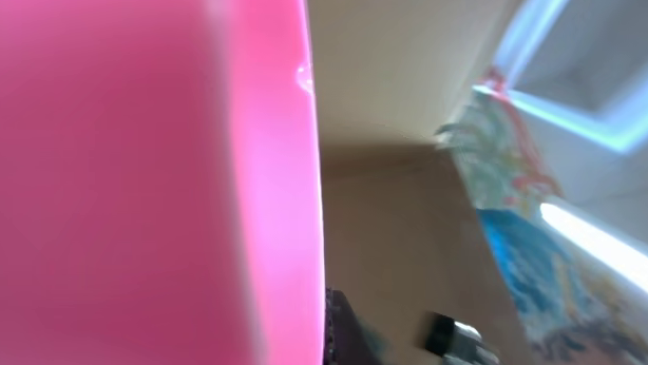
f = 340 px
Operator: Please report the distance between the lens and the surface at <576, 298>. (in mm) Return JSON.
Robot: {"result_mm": 2183}
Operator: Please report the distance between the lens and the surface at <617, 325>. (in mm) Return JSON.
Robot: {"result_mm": 2084}
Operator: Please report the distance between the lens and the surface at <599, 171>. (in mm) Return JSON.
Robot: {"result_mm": 2492}
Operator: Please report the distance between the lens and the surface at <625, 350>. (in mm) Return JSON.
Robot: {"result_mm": 1979}
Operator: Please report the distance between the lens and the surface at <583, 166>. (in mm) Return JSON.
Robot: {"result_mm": 2532}
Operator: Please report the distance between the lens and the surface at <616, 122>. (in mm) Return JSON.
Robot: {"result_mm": 2490}
